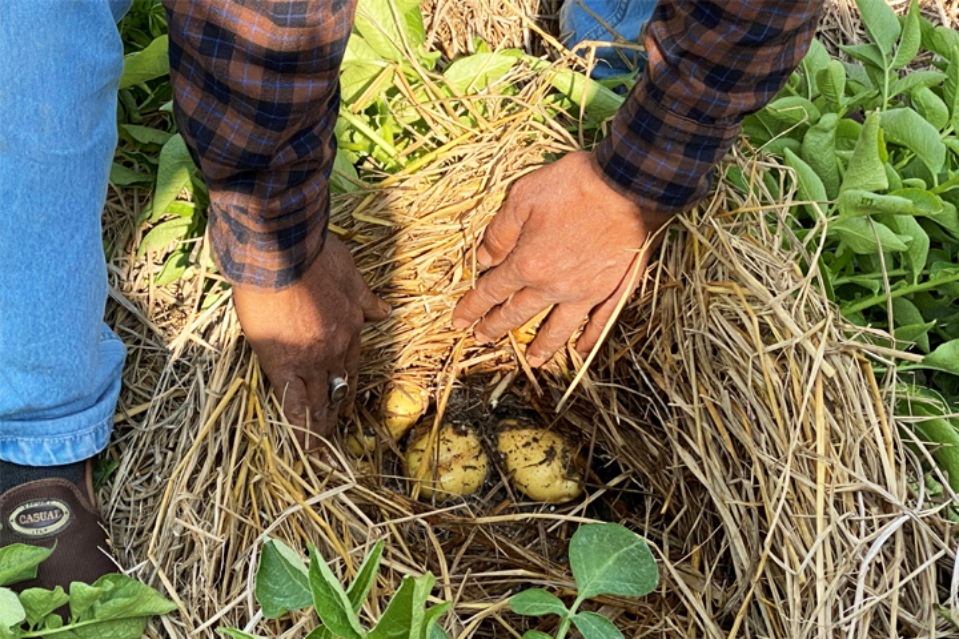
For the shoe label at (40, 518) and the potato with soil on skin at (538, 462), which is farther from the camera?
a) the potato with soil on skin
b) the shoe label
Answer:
a
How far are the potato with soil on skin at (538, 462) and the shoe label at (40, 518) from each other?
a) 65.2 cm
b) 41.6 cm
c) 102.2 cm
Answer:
b
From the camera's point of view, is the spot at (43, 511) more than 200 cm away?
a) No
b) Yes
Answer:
a
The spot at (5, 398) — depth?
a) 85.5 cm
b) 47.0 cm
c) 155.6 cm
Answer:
a
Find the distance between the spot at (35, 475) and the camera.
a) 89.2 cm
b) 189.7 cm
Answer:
a
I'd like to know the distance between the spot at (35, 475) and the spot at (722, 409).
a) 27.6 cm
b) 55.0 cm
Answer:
b
